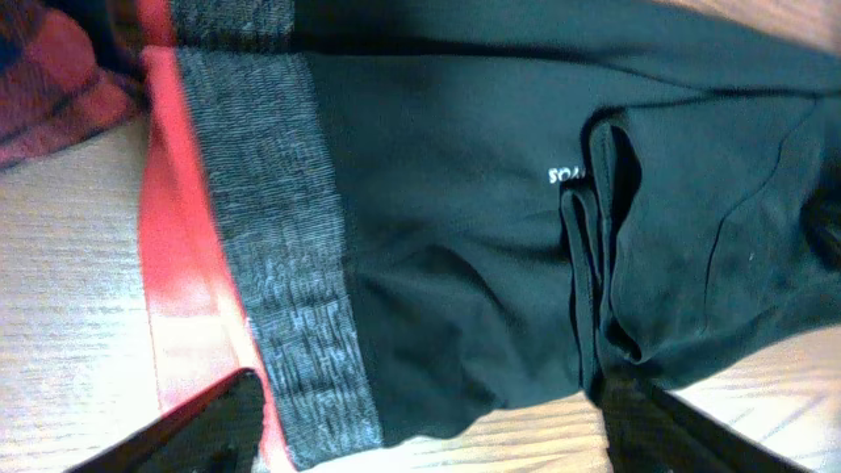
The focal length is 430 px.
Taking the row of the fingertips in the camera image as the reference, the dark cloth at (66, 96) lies above it.
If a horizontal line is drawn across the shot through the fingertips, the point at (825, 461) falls below it.
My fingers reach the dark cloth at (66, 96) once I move 82 millimeters left, 58 millimeters up and 31 millimeters forward.
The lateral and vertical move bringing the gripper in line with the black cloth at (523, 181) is 51 millimeters right and 2 millimeters up.
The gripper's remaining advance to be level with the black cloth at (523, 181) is 136 millimeters.
